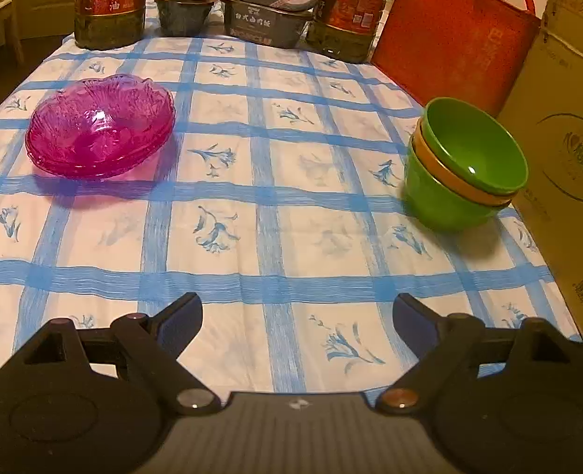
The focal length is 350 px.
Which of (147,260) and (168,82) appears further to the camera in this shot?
(168,82)

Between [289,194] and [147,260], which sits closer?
[147,260]

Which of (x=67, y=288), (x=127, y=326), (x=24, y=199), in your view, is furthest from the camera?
(x=24, y=199)

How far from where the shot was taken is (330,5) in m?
0.629

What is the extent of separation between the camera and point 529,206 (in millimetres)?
462

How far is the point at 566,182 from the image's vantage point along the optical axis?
38.1cm

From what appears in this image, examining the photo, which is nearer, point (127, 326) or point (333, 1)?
point (127, 326)

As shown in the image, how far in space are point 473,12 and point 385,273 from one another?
49.5 cm

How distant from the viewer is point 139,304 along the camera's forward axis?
0.275 meters

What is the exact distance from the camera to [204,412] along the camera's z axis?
0.194 feet

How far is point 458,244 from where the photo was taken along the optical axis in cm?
40.3

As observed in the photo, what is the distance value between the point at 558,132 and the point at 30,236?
68.1 cm

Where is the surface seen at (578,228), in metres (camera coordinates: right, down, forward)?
(0.395, -0.003, 0.363)

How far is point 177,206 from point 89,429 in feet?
1.048

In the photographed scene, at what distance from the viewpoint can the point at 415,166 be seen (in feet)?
1.222

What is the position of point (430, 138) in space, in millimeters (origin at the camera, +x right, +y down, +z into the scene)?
(147, -103, 341)

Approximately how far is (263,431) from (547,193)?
1.785 feet

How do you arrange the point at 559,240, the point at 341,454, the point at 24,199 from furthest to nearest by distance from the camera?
the point at 559,240, the point at 24,199, the point at 341,454

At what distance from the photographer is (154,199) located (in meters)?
0.348

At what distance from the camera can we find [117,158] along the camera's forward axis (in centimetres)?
32.9

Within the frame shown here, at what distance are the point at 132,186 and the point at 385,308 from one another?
292mm

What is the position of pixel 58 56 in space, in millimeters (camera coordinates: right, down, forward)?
(-465, -345, 507)

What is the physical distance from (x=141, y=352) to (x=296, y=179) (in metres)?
0.353
